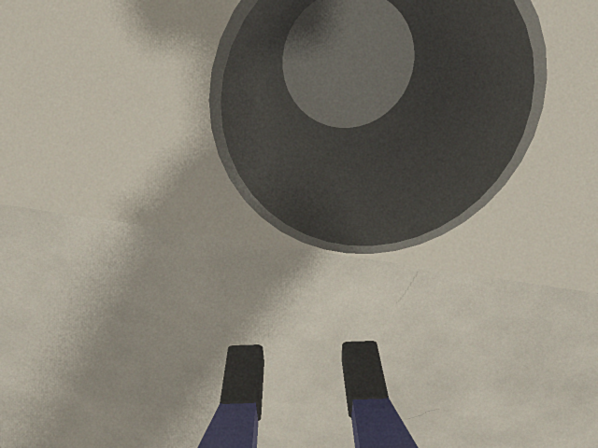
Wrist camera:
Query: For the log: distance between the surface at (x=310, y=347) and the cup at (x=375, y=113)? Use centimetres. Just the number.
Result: 15.4
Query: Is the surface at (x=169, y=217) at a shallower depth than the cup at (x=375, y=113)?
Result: no
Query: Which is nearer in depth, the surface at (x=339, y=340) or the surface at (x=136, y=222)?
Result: surface at (x=136, y=222)
